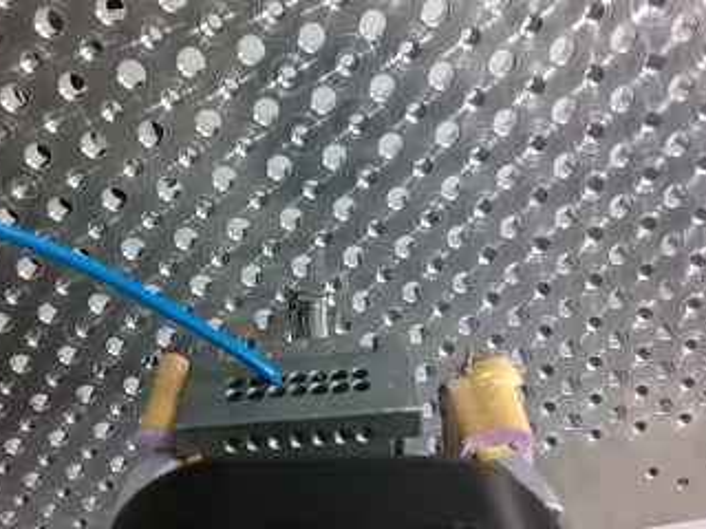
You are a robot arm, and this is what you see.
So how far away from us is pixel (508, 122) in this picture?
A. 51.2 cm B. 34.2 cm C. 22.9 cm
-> C. 22.9 cm
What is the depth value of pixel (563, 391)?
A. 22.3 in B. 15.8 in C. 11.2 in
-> C. 11.2 in
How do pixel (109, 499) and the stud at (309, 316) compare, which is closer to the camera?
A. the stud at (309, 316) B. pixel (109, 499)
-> A. the stud at (309, 316)
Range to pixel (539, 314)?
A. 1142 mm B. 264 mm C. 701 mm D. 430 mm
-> B. 264 mm
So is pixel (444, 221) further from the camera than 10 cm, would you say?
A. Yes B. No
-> A. Yes
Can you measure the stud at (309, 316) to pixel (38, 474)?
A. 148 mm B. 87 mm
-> A. 148 mm
